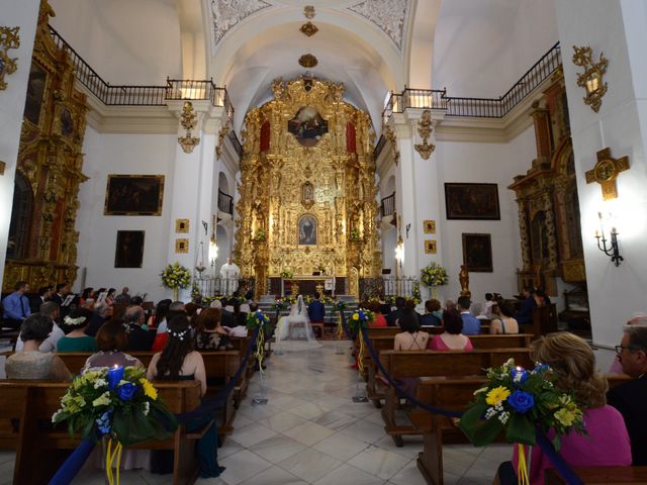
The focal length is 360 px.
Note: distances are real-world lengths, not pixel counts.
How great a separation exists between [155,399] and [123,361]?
4.12 feet

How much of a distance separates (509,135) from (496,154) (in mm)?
816

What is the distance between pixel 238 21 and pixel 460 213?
11.3 metres

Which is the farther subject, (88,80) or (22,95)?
(88,80)

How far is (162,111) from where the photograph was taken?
44.2ft

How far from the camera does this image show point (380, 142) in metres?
18.2

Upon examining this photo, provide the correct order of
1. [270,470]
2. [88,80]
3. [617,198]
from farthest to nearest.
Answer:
[88,80] → [617,198] → [270,470]

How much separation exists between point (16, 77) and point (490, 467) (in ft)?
26.7

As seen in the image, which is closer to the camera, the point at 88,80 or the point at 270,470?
the point at 270,470

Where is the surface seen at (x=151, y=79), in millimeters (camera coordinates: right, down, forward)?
(-7115, -6740, 14969)

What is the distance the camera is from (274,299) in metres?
15.0

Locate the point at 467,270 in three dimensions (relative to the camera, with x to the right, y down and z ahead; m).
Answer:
(4.91, 0.95, 12.36)

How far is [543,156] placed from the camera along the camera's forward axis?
37.1 feet

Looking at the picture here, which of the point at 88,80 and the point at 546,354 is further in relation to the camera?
the point at 88,80

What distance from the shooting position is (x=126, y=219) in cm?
1307

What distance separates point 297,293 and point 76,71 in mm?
11910

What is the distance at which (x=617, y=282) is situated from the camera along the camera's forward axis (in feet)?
18.0

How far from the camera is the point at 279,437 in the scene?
3789 mm

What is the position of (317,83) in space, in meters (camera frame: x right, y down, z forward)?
(-0.30, -8.69, 19.78)

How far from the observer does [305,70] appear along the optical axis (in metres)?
19.5

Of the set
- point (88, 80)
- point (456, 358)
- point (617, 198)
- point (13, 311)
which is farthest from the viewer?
point (88, 80)

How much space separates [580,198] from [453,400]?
517 cm

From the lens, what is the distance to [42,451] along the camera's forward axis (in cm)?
270
